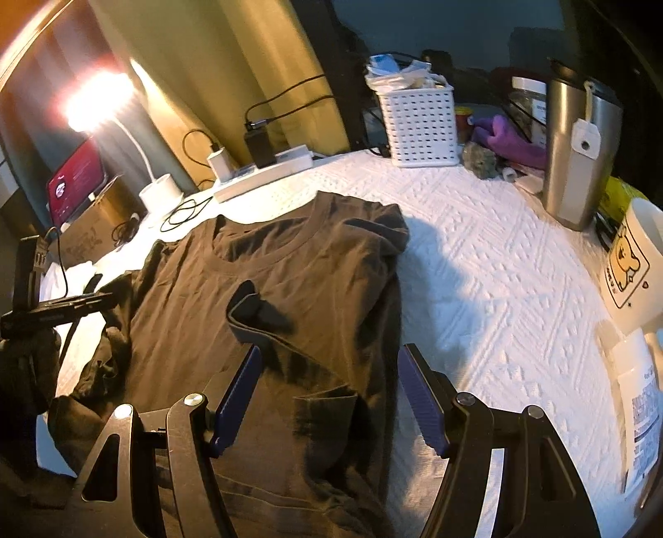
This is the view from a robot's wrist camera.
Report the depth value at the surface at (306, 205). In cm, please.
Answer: ~30.3 centimetres
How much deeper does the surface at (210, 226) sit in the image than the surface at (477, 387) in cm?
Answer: ~20.6 centimetres
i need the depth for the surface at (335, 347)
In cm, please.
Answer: ~17.8 centimetres
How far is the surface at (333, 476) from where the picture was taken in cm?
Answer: ~11.0 centimetres
